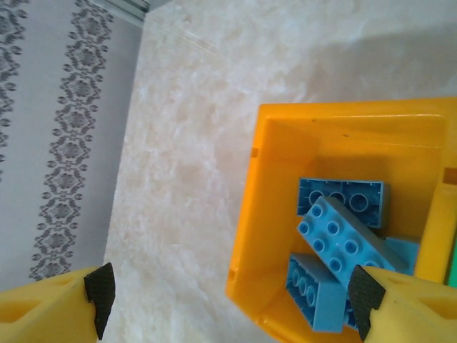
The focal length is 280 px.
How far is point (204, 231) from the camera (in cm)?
34.6
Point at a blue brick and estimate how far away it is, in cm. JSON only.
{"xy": [345, 244], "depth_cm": 17.0}
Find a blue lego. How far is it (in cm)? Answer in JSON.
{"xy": [318, 293], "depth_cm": 17.6}
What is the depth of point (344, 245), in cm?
17.0
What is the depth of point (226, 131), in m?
0.335
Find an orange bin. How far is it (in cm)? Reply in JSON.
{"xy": [400, 143], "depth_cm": 19.2}
